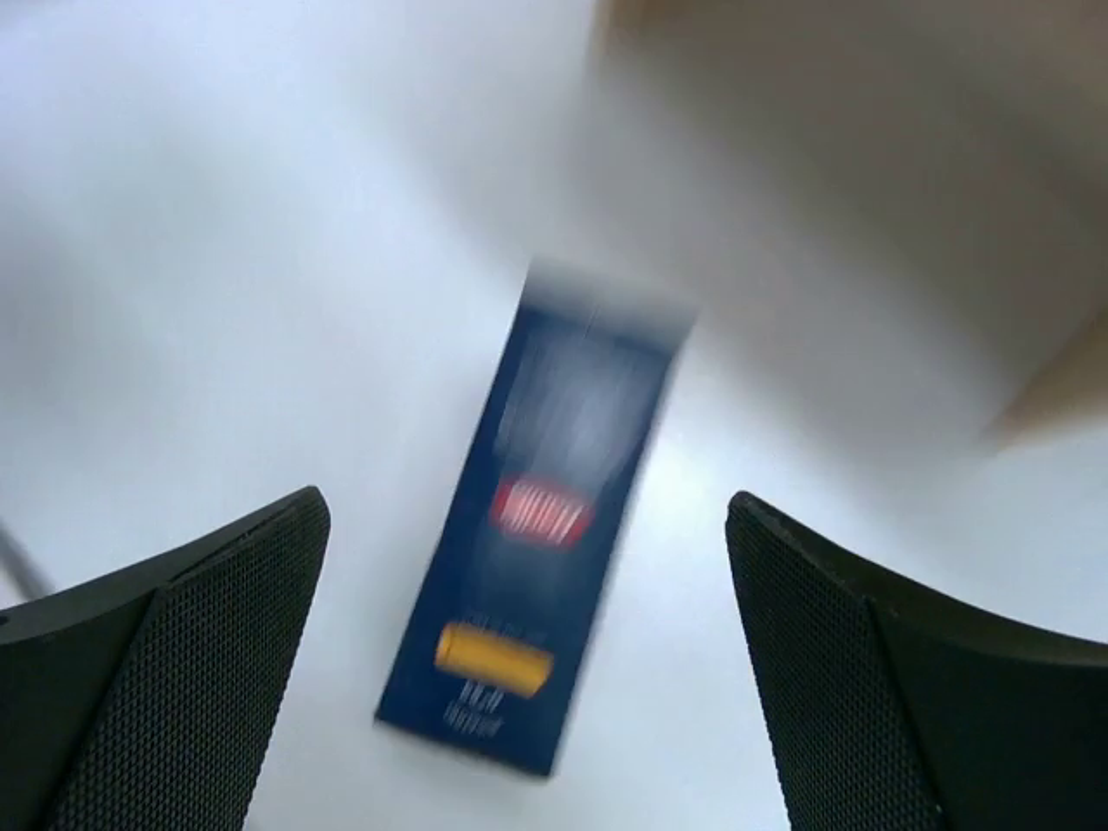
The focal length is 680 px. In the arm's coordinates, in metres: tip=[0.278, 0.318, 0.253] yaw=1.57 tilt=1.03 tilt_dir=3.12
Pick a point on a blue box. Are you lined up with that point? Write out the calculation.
Blue box: at (487, 667)
Where the gripper would land if lowered straight down: (530, 510)
Offset right in the image ~ -0.015 m
Offset up in the image ~ -0.057 m
Image right, in the arm's axes = (cos(yaw), sin(yaw)) = (cos(1.57), sin(1.57)) = (0.001, 1.000)
Image up, in the arm's axes = (-sin(yaw), cos(yaw)) = (-1.000, 0.001)
Move = offset right * image right + offset up * image up = -0.015 * (0.001, 1.000) + (-0.057) * (-1.000, 0.001) = (0.057, -0.015) m
Target = tip + move = (0.278, 0.318) + (0.057, -0.015) = (0.335, 0.303) m
Length of the move = sqrt(0.057**2 + (-0.015)**2) = 0.059 m
Lined up (within 0.02 m)? 0.059 >= 0.02, so no
